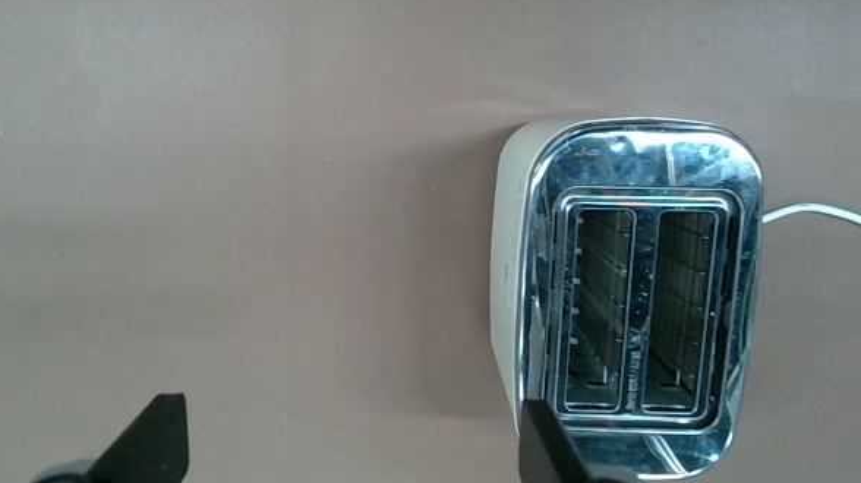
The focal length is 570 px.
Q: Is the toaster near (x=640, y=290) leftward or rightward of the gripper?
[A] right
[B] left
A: A
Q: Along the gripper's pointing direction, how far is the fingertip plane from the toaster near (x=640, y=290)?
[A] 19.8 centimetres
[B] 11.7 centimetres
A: A
